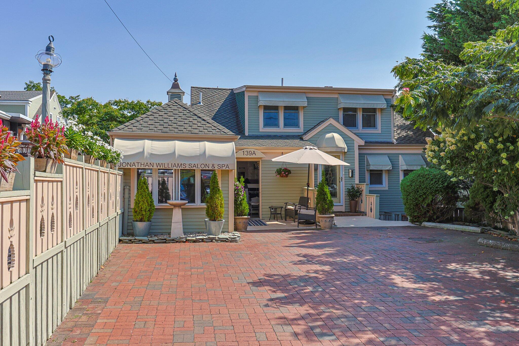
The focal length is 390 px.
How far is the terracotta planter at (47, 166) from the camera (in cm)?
416.8
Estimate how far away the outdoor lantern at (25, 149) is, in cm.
405.5
